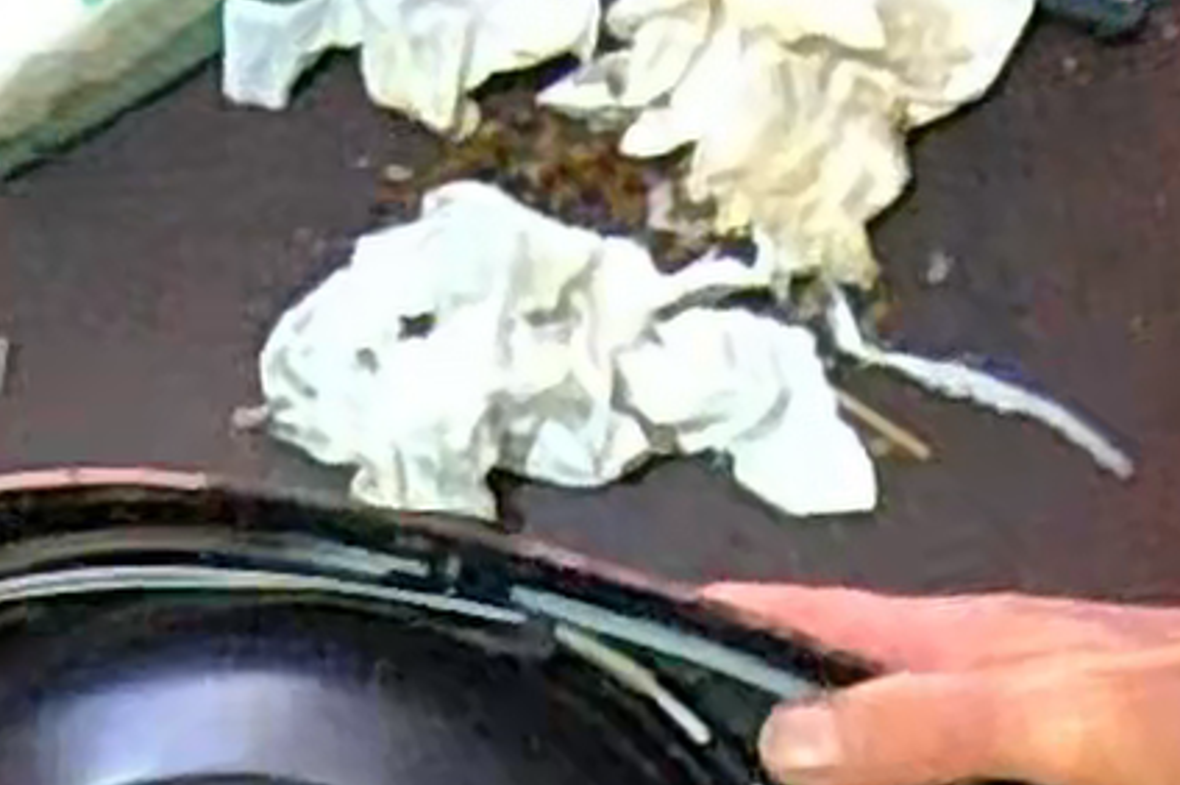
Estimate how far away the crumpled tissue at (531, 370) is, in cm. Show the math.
Edges: (259, 362), (827, 362)
True size ≈ 15.7 cm
Size in pixels = 827 − 259 = 568 px
Focal length ≈ 2180 px
Depth = focal length × true size ÷ size in pixels = 2180 × 15.7 ÷ 568 = 60.3 cm
